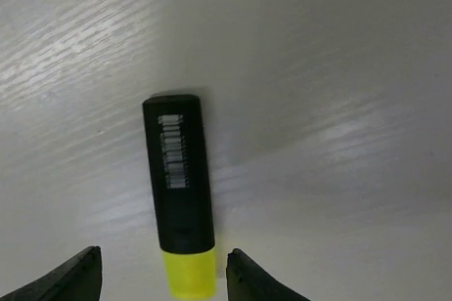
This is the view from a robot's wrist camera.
range to the highlighter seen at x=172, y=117 from gripper tips (inches): 2
